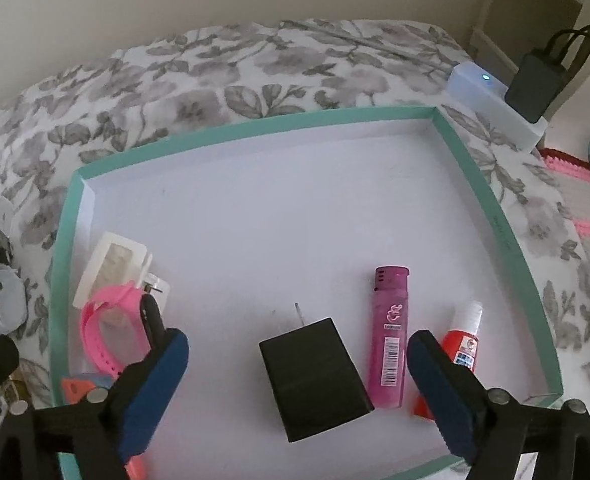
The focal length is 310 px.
Out of the charger seen at [315, 387] and the tray seen at [498, 213], which one is the farther away?
Options: the charger | the tray
-> the tray
Check if the surface at [469, 208] is closer to camera than the lighter seen at [388, 339].
Options: Yes | No
-> No
I'd like to know which is nearer the camera: the surface at [135, 17] or the surface at [348, 336].
Options: the surface at [348, 336] | the surface at [135, 17]
-> the surface at [348, 336]
Estimate how far the surface at [251, 359] lies from the tray seen at [498, 213] in the physical scene.
Options: 18 centimetres | 9 centimetres | 38 centimetres
-> 18 centimetres
What's the z-distance of the surface at [251, 359] from the camera?
Options: 28 centimetres | 16 centimetres
-> 16 centimetres
Which is farther away in this picture, the surface at [284, 94] or the surface at [247, 9]?
Options: the surface at [284, 94] | the surface at [247, 9]
-> the surface at [247, 9]
If I'm looking through this camera, how far away is the surface at [44, 128]?
Options: 14 centimetres | 27 centimetres | 4 centimetres | 8 centimetres
-> 27 centimetres
